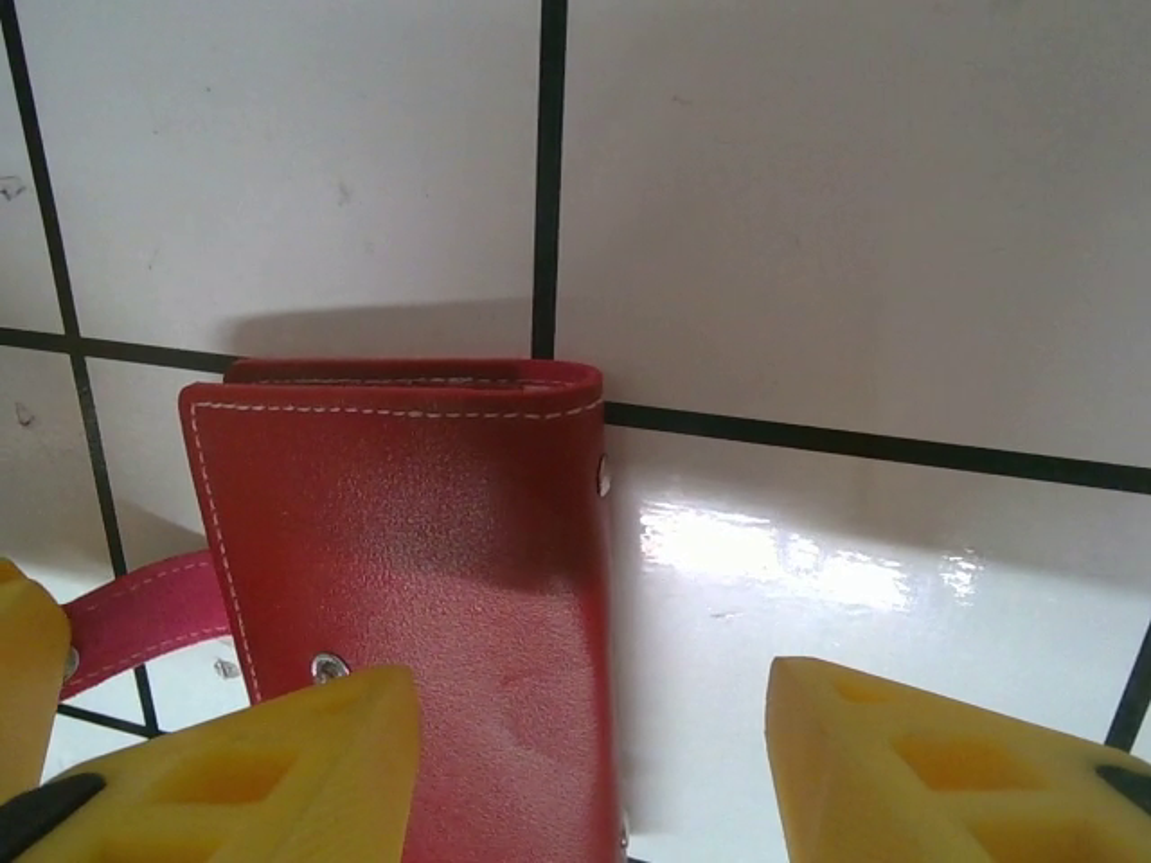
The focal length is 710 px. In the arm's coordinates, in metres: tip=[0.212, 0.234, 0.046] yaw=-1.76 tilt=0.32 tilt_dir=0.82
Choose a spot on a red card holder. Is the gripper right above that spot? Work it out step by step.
Red card holder: pixel (401, 511)
Where the gripper would land: (643, 575)
Error right in the picture ≈ -0.036 m
Error up in the picture ≈ 0.017 m
Picture right, in the arm's axes = (cos(yaw), sin(yaw)) = (cos(-1.76), sin(-1.76)) = (-0.188, -0.982)
Picture up, in the arm's axes = (-sin(yaw), cos(yaw)) = (0.982, -0.188)
Move = error right * picture right + error up * picture up = -0.036 * (-0.188, -0.982) + 0.017 * (0.982, -0.188) = (0.023, 0.032) m
New position = tip + move = (0.212, 0.234) + (0.023, 0.032) = (0.235, 0.266) m
Distance to move = sqrt(0.023^2 + 0.032^2) = 0.039 m
Lined up (within 0.02 m)? 0.039 >= 0.02, so no
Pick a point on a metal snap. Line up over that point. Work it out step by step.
Metal snap: pixel (321, 666)
Where the gripper would land: (643, 575)
Error right in the picture ≈ -0.055 m
Error up in the picture ≈ -0.015 m
Picture right, in the arm's axes = (cos(yaw), sin(yaw)) = (cos(-1.76), sin(-1.76)) = (-0.188, -0.982)
Picture up, in the arm's axes = (-sin(yaw), cos(yaw)) = (0.982, -0.188)
Move = error right * picture right + error up * picture up = -0.055 * (-0.188, -0.982) + (-0.015) * (0.982, -0.188) = (-0.004, 0.057) m
New position = tip + move = (0.212, 0.234) + (-0.004, 0.057) = (0.208, 0.291) m
Distance to move = sqrt((-0.004)^2 + 0.057^2) = 0.057 m
Already lined up (within 0.02 m)? 0.057 >= 0.02, so no
